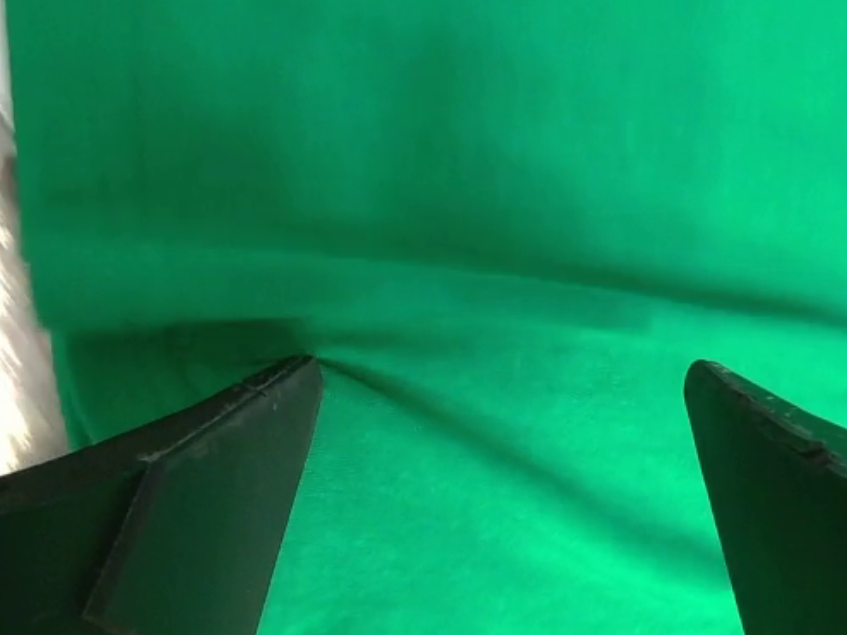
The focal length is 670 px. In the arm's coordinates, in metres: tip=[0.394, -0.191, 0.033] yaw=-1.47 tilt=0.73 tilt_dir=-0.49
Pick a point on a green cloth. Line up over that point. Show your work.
Green cloth: at (509, 148)
Where the gripper would land: (462, 353)
Offset right in the picture ≈ 0.012 m
Offset up in the picture ≈ 0.050 m
Picture right, in the arm's axes = (cos(yaw), sin(yaw)) = (cos(-1.47), sin(-1.47)) = (0.101, -0.995)
Picture up, in the arm's axes = (-sin(yaw), cos(yaw)) = (0.995, 0.101)
Move = offset right * picture right + offset up * picture up = 0.012 * (0.101, -0.995) + 0.050 * (0.995, 0.101) = (0.051, -0.007) m
New position = tip + move = (0.394, -0.191) + (0.051, -0.007) = (0.445, -0.198) m
Distance to move = sqrt(0.051^2 + (-0.007)^2) = 0.051 m
Already lined up (within 0.02 m)? 0.051 >= 0.02, so no
